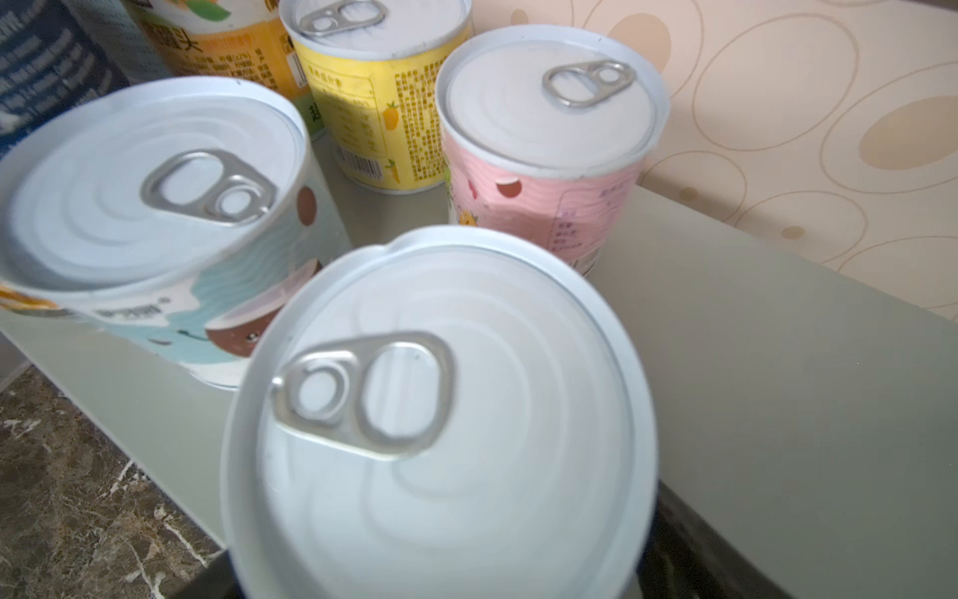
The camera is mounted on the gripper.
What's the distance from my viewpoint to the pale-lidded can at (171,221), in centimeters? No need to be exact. 8 cm.
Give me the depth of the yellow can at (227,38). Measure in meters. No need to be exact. 0.14 m.
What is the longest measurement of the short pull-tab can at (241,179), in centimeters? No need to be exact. 3 cm.
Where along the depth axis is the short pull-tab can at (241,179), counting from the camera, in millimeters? 85 mm.
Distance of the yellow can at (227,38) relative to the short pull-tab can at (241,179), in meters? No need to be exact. 0.10 m.
